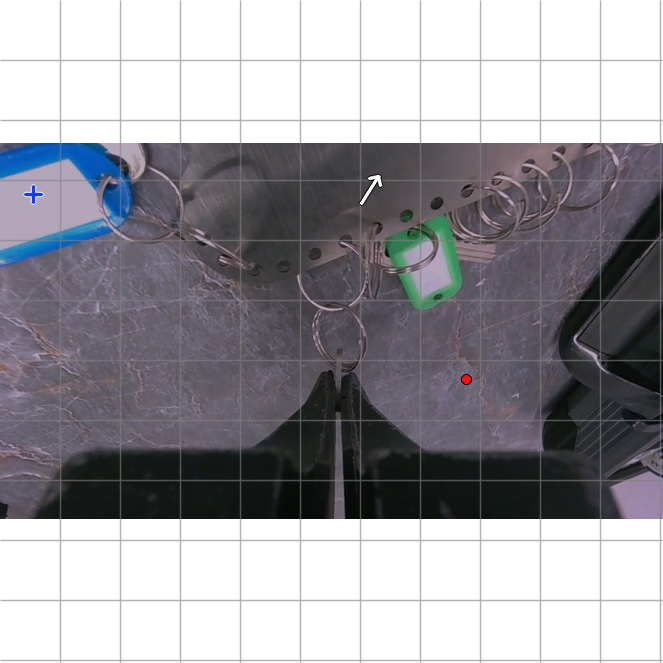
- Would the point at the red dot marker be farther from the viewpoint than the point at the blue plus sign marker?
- yes
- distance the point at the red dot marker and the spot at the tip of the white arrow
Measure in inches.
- 5.4in
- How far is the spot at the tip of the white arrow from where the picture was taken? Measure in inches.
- 4.4in
